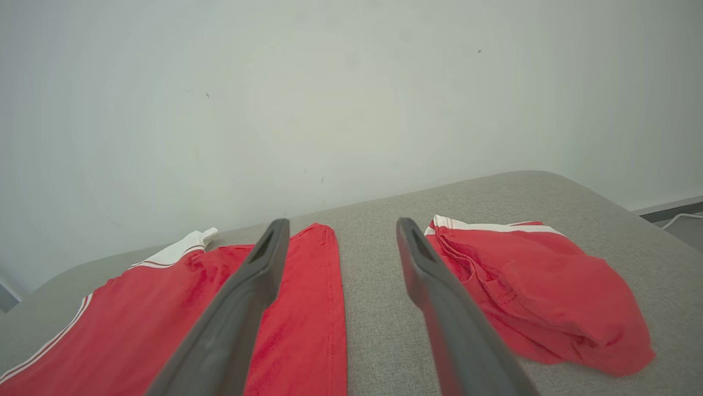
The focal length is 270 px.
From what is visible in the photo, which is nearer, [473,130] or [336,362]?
[336,362]

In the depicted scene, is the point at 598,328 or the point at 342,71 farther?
the point at 342,71

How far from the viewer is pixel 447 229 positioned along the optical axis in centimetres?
28.9

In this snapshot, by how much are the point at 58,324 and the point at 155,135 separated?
15.33 inches

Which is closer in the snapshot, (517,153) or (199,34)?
(199,34)

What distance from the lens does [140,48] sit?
20.00 inches

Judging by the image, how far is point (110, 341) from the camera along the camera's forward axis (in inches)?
11.35

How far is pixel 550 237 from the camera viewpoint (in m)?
0.272

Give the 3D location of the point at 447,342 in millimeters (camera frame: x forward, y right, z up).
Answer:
(63, 23, -35)

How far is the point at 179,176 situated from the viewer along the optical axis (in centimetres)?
62.0

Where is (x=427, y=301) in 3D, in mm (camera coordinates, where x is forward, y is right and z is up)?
(76, 22, -30)

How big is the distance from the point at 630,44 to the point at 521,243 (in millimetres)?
598

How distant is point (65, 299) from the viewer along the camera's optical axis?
41.0 cm

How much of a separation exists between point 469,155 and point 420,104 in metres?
0.167

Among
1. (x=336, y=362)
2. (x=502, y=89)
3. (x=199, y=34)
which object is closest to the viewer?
(x=336, y=362)

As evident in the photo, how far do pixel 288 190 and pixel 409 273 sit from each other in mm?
580

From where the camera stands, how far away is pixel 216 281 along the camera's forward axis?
12.50 inches

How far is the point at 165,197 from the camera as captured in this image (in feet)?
2.103

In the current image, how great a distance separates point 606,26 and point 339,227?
659mm

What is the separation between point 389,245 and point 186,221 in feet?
1.861

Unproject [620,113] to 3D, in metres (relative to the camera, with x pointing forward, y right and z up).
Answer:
(0.573, 0.606, 0.187)

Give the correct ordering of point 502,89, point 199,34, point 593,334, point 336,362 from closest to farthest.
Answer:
point 593,334 → point 336,362 → point 199,34 → point 502,89

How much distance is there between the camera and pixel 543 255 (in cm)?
24.4
